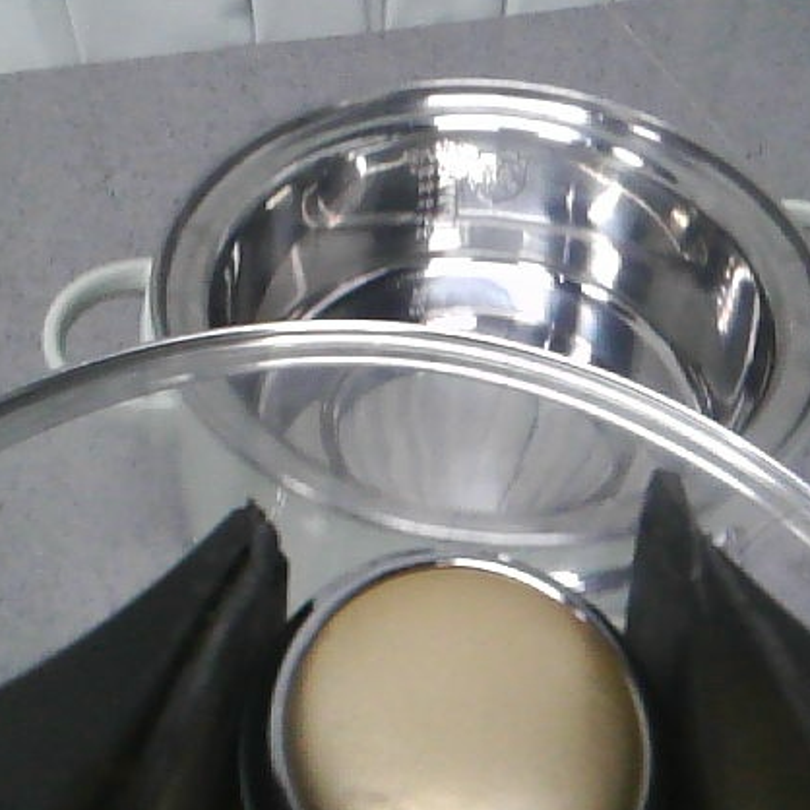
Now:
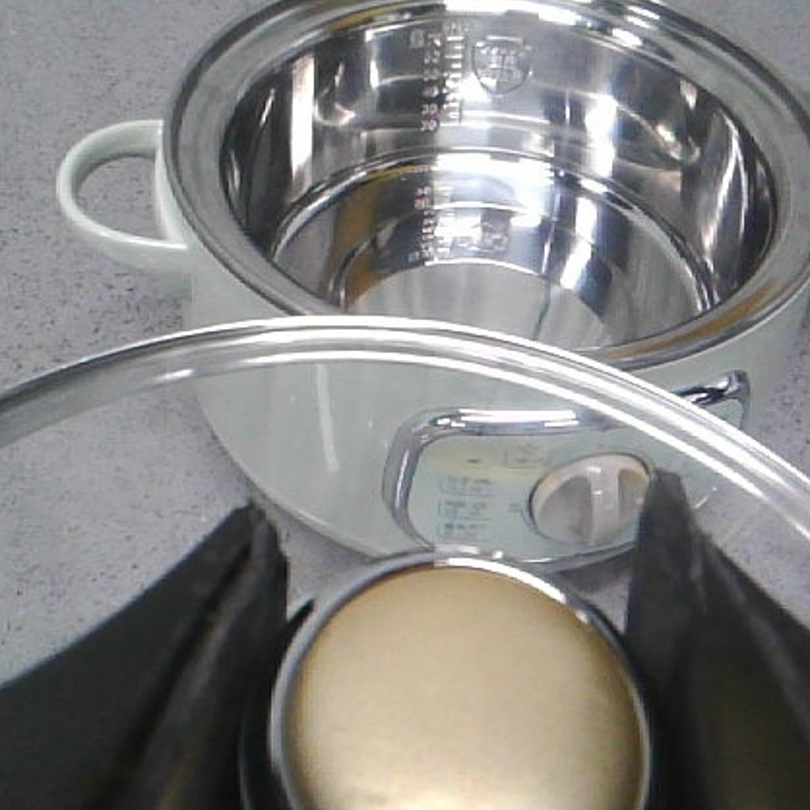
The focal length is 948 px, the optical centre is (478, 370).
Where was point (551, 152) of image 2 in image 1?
[547, 258]
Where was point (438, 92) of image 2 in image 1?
[433, 203]
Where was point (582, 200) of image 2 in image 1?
[582, 306]
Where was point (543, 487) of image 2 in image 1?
hidden
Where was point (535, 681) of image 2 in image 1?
moved
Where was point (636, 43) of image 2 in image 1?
[636, 163]
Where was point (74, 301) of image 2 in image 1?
hidden
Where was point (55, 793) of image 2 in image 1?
on the gripper
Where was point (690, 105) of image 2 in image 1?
[687, 222]
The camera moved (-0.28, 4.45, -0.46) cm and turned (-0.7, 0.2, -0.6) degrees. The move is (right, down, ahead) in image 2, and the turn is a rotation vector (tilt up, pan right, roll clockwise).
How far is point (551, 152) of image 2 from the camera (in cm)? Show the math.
Same point in image 1: (547, 258)
Lens distortion: small
With the camera's turn undone = (547, 258) rotated by (0.7, -0.2, 0.6) degrees = (545, 247)
Parallax in y = 247 - 152 = 95 px
Pixels from centre = 247 - 370 = -123 px
Depth = (focal length × move down - pixels from centre × move ahead) / parallax = (948 × 4.45 - (-123) × (-0.46)) / 95 = (4218.6 - 56.58) / 95 = 4162.02 / 95 = 43.8 cm
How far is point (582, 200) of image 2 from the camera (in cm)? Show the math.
Same point in image 1: (582, 306)
Lens distortion: small
With the camera's turn undone = (582, 306) rotated by (0.7, -0.2, 0.6) degrees = (579, 295)
Parallax in y = 295 - 200 = 95 px
Pixels from centre = 295 - 370 = -75 px
Depth = (focal length × move down - pixels from centre × move ahead) / parallax = (948 × 4.45 - (-75) × (-0.46)) / 95 = (4218.6 - 34.5) / 95 = 4184.1 / 95 = 44.0 cm
